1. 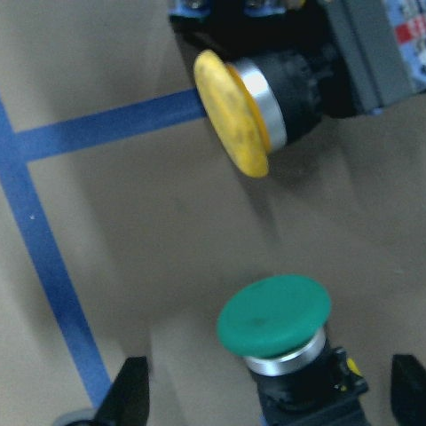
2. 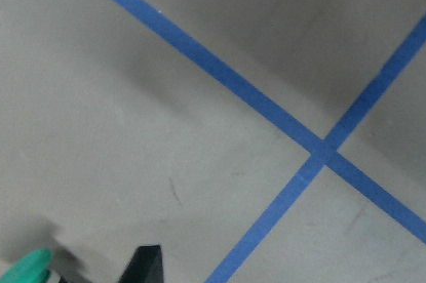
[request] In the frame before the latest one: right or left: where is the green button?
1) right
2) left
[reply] 1
